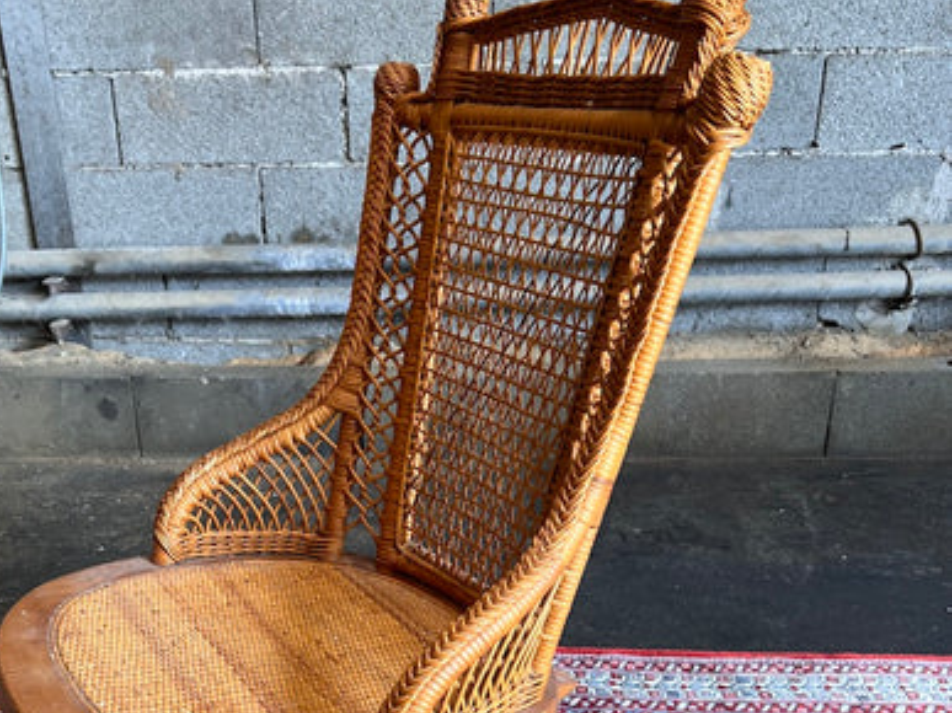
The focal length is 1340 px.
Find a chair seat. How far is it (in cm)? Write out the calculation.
Location: (247, 657)
Edge pixels: (55, 662), (448, 623)
Apparent size = √((448 − 55)² + (662 − 623)²) = 395 px
Actual size ≈ 33.5 cm
Depth = focal length × actual size ÷ apparent size = 1340 × 33.5 ÷ 395 = 113.6 cm
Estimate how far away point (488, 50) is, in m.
1.26
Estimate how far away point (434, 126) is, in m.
1.28
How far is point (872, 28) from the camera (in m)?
2.38
